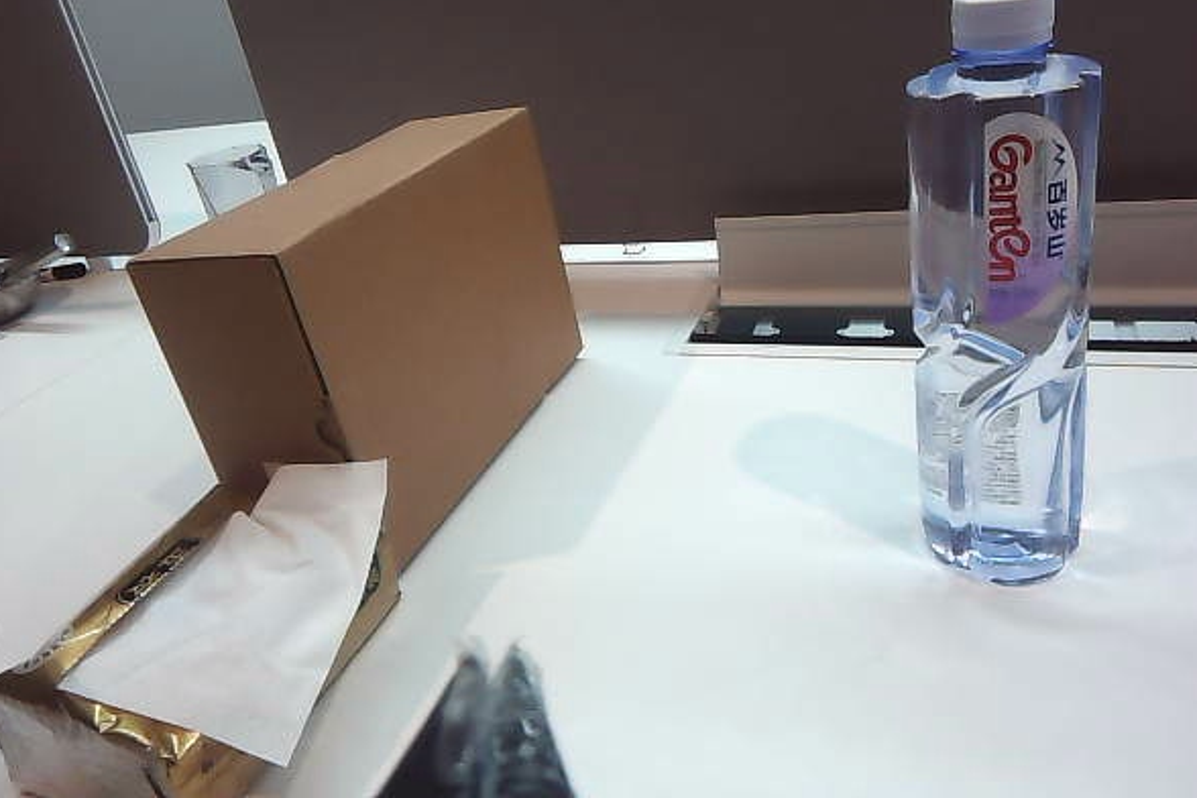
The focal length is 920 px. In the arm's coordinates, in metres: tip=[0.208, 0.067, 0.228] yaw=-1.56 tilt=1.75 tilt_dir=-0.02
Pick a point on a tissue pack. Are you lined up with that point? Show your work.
Tissue pack: at (190, 656)
Going straight down, the gripper lands: below the picture
Gap right in the picture ≈ -0.167 m
Gap up in the picture ≈ 0.199 m
Picture right, in the arm's axes = (cos(yaw), sin(yaw)) = (cos(-1.56), sin(-1.56)) = (0.011, -1.000)
Picture up, in the arm's axes = (-sin(yaw), cos(yaw)) = (1.000, 0.011)
Move = gap right × picture right + gap up × picture up = -0.167 × (0.011, -1.000) + 0.199 × (1.000, 0.011) = (0.197, 0.169) m
Goal = tip + move = (0.208, 0.067) + (0.197, 0.169) = (0.405, 0.236) m
Distance to move = √(0.197² + 0.169²) = 0.260 m
Lined up (within 0.02 m)? 0.260 ≥ 0.02, so no
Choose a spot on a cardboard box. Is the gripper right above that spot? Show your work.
Cardboard box: at (361, 302)
Going straight down, the gripper lands: below the picture
Gap right in the picture ≈ -0.110 m
Gap up in the picture ≈ 0.317 m
Picture right, in the arm's axes = (cos(yaw), sin(yaw)) = (cos(-1.56), sin(-1.56)) = (0.011, -1.000)
Picture up, in the arm's axes = (-sin(yaw), cos(yaw)) = (1.000, 0.011)
Move = gap right × picture right + gap up × picture up = -0.110 × (0.011, -1.000) + 0.317 × (1.000, 0.011) = (0.316, 0.113) m
Goal = tip + move = (0.208, 0.067) + (0.316, 0.113) = (0.524, 0.180) m
Distance to move = √(0.316² + 0.113²) = 0.336 m
Lined up (within 0.02 m)? 0.336 ≥ 0.02, so no
